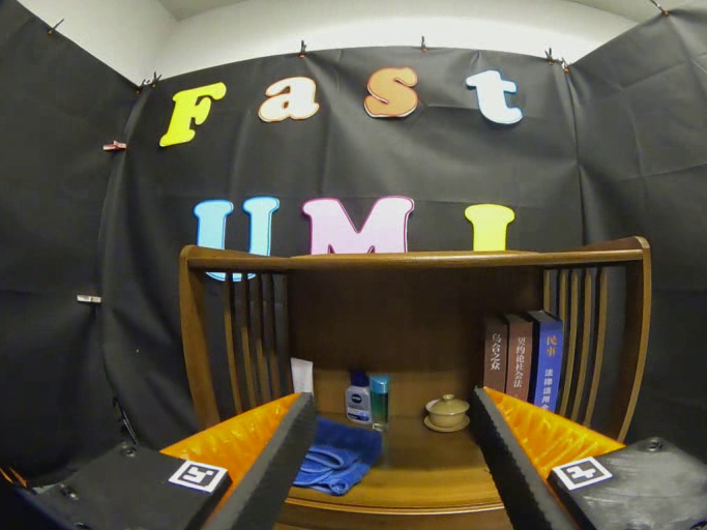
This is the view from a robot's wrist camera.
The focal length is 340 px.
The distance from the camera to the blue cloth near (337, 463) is 41.0 cm.
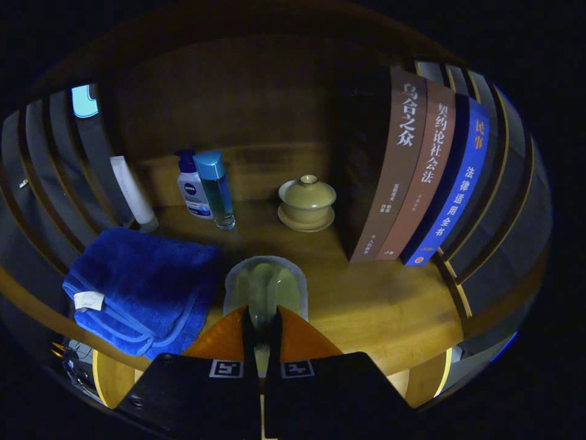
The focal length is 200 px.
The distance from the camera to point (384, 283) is 23.0 cm.
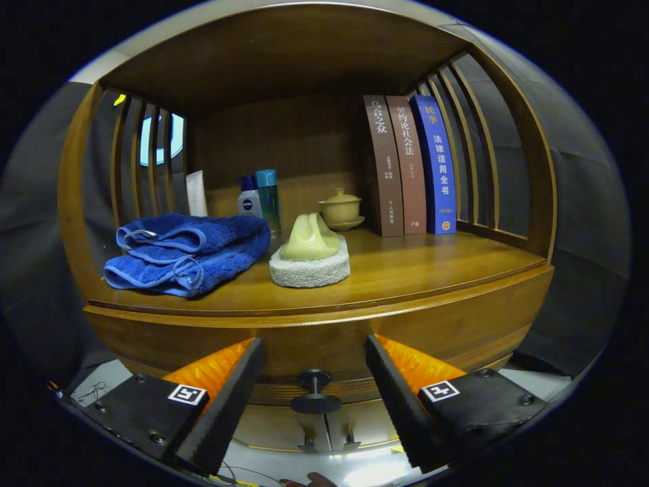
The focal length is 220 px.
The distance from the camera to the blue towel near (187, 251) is 18.9 cm.
